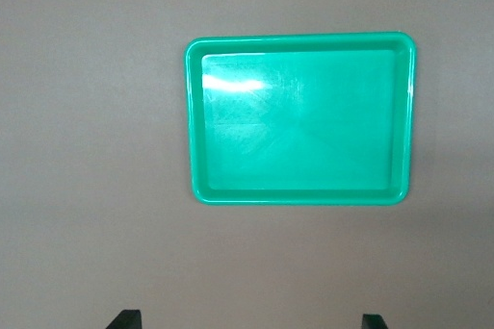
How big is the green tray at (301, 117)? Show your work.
True size: about 33.6 cm
Edge pixels: (189, 118), (411, 118)
Size in the image = 411 - 189 = 222 px
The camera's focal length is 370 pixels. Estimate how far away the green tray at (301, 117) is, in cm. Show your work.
Distance from the camera = focal length * true size / size in the image = 370 * 33.6 / 222 = 56.0 cm
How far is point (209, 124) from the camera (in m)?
0.595
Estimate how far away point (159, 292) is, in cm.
67.0
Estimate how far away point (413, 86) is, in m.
0.540
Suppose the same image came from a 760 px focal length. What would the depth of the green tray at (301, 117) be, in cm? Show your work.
Distance from the camera = focal length * true size / size in the image = 760 * 33.6 / 222 = 115.0 cm
